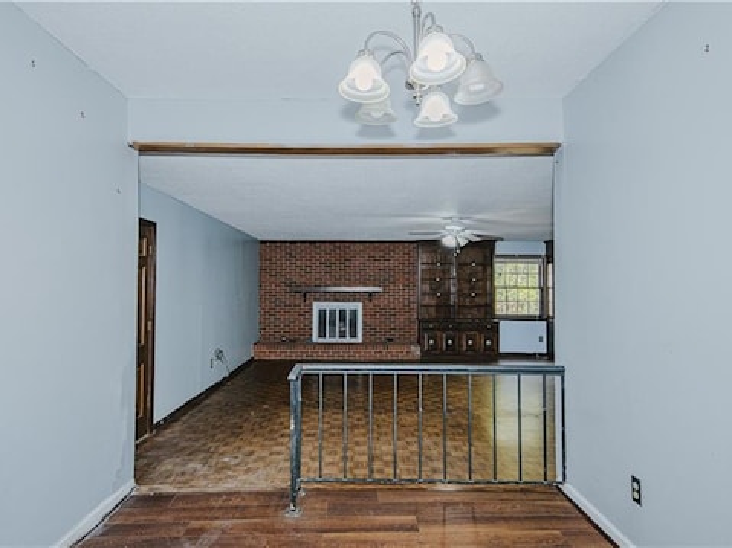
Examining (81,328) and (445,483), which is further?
(445,483)

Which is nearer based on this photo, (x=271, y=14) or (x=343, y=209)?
(x=271, y=14)

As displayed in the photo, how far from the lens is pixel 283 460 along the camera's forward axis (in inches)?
134

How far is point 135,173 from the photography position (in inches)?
110

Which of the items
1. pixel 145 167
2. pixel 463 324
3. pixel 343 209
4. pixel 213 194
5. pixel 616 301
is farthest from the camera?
pixel 463 324

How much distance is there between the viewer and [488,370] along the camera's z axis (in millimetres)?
2846

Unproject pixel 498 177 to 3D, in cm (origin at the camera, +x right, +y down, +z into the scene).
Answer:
(105, -76, 389)

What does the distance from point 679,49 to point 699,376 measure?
3.81ft

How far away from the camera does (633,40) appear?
205 centimetres

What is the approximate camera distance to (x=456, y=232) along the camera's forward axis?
619cm

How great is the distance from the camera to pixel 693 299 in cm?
173

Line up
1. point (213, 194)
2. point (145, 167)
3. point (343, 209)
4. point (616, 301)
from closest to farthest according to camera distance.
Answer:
point (616, 301) < point (145, 167) < point (213, 194) < point (343, 209)

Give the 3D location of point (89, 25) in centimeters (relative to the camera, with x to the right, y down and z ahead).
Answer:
(-112, -101, 196)

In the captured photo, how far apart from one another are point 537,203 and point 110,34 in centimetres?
415

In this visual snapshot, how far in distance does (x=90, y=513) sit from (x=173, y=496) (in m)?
0.46

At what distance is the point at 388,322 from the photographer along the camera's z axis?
29.1 ft

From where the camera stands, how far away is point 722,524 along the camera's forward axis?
1.61m

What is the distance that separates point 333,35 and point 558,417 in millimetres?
2334

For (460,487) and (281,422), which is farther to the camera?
(281,422)

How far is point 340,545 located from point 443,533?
1.63ft

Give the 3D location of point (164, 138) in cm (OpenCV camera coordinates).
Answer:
(-114, -76, 272)

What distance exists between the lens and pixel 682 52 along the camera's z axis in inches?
69.6

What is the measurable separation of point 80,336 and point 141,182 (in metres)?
1.98
